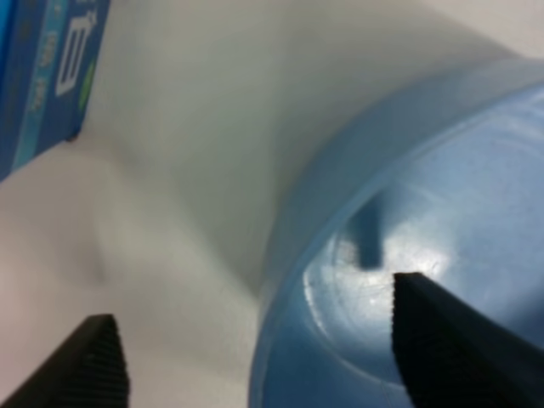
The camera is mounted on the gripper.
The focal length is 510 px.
### Give me the depth of point 135,194. Reply in plain English.
It's 13.1 cm away.

### Camera-to-point 150,210 range? Reply in plain English.
13.2 cm.

### What distance is point 151,166 from the camera at? Reply in plain English.
Depth: 12.9 cm.

### which is nearer, point 357,14 or point 168,267
Reply in plain English.
Point 357,14 is closer.

